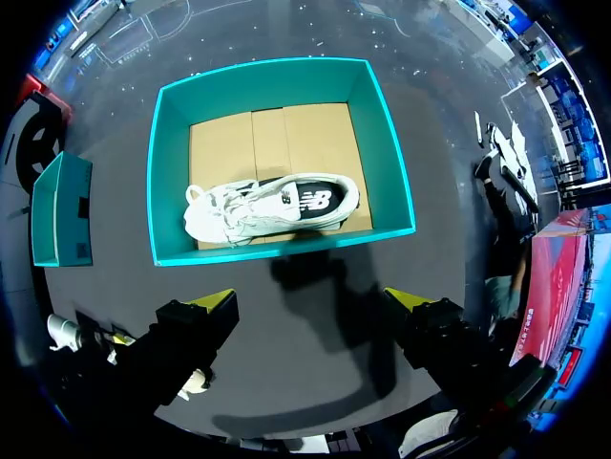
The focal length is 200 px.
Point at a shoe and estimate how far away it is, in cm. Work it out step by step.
Position in the image: (236, 212)
Endpoints: (268, 181), (274, 233)
Size in the image = √((274 - 268)² + (233 - 181)²) = 52 px
Actual size ≈ 7.4 cm
Depth = focal length × actual size / size in the image = 200 × 7.4 / 52 = 28.5 cm
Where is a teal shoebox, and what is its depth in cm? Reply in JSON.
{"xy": [263, 85], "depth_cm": 30.3}
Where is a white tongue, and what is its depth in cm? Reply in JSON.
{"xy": [281, 205], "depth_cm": 27.1}
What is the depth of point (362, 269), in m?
0.385
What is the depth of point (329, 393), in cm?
35.9
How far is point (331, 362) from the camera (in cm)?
36.6
